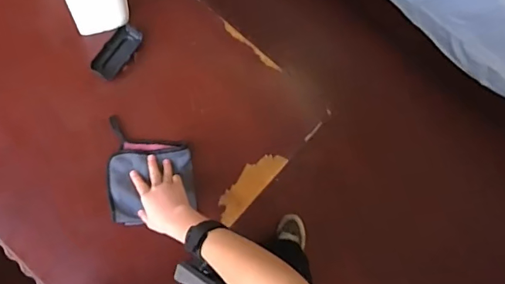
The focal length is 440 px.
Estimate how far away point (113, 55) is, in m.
0.821
